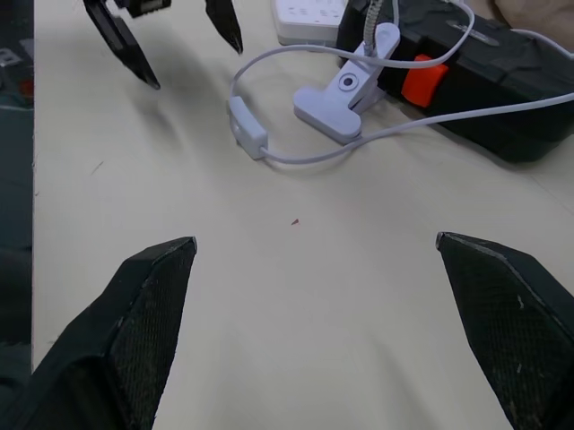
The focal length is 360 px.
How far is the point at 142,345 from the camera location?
0.216 ft

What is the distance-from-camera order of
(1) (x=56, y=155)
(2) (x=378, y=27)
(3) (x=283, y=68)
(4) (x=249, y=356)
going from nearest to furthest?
(4) (x=249, y=356), (1) (x=56, y=155), (2) (x=378, y=27), (3) (x=283, y=68)

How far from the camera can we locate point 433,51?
1.028 feet

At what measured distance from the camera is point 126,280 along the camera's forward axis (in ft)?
0.229

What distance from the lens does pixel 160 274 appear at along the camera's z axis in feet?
0.250

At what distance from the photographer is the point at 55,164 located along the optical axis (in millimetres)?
265

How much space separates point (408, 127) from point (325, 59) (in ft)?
0.455

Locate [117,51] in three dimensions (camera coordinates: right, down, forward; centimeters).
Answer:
(-12.4, -12.3, 26.3)

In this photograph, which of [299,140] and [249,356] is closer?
[249,356]

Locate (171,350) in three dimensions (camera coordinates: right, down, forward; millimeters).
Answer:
(-26, 32, 81)

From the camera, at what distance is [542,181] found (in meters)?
0.315

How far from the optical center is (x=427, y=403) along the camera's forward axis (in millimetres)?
185

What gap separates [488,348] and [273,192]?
20.7 centimetres

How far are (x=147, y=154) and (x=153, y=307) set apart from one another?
23.4cm

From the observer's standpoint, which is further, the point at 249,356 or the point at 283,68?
the point at 283,68

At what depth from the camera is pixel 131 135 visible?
29.1cm

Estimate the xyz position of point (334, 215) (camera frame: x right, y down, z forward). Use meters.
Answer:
(0.039, 0.000, 0.264)

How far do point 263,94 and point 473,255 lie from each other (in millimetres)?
300

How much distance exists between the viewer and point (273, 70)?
0.377 metres

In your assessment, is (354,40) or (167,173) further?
(354,40)

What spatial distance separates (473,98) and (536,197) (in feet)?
0.334

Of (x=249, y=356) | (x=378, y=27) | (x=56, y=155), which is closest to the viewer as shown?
(x=249, y=356)

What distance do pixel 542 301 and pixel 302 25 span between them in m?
0.410
